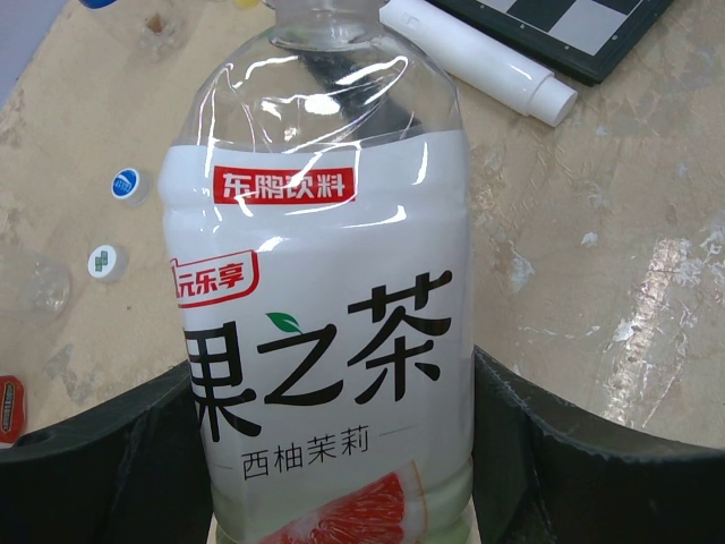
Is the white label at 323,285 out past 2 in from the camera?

Yes.

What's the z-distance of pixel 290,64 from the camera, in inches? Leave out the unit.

4

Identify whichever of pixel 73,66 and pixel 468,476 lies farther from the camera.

pixel 73,66

